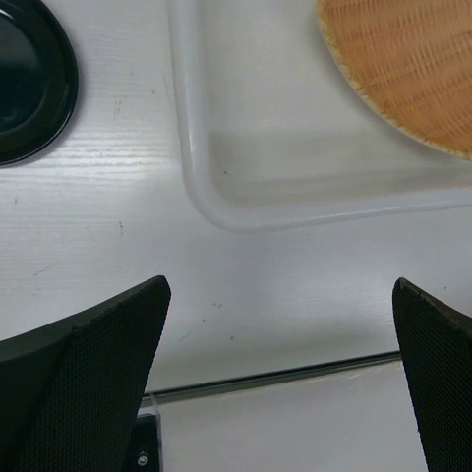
The side-to-side move that centers the gripper on the woven dish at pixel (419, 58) is 13.7 centimetres right.
The axial distance from the jaws to the woven dish is 33.0 centimetres.
